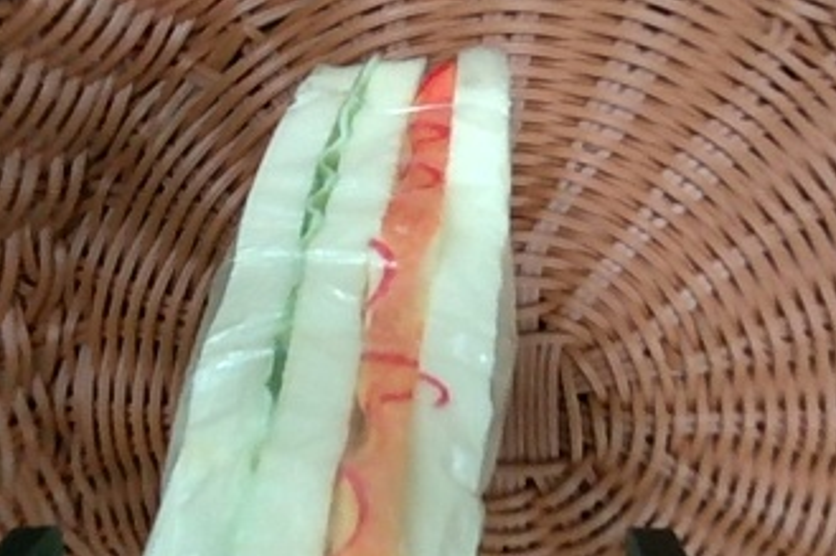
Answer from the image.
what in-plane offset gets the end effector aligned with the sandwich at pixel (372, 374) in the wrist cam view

Needs 0.004 meters to the right and 0.030 meters up to point at the sandwich at pixel (372, 374).

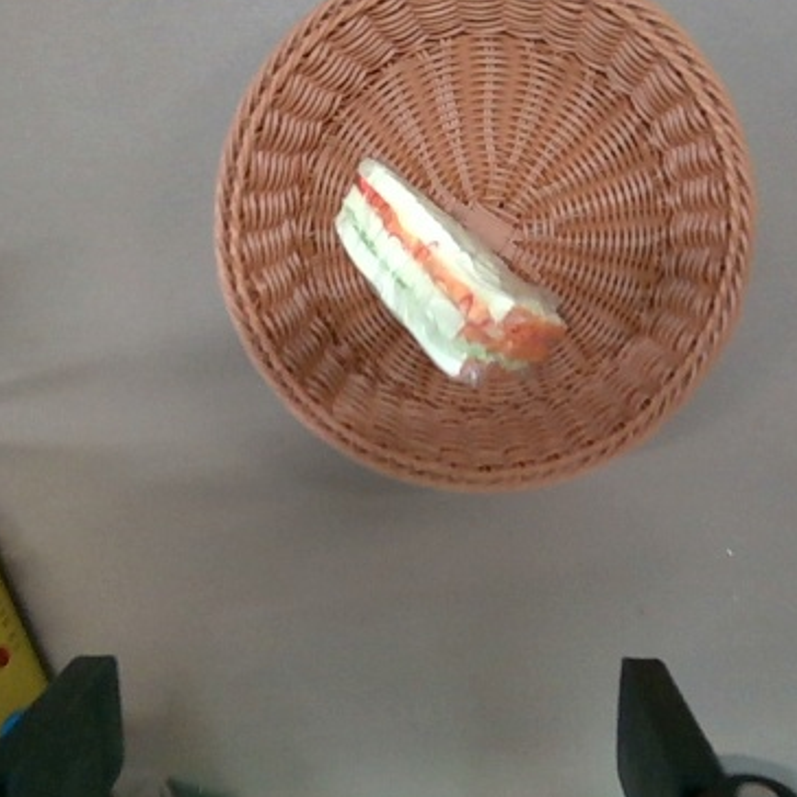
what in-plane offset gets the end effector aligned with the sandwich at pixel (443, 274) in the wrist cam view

Needs 0.015 meters to the right and 0.070 meters up to point at the sandwich at pixel (443, 274).

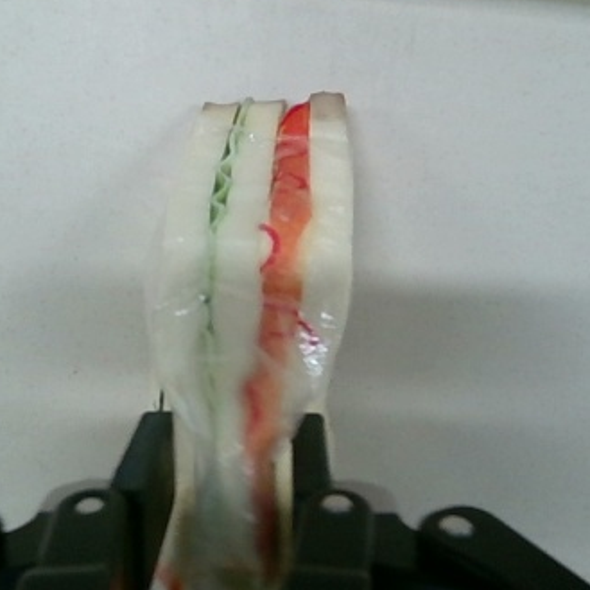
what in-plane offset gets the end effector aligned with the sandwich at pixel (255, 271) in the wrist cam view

Needs 0.005 meters to the right and 0.044 meters up to point at the sandwich at pixel (255, 271).

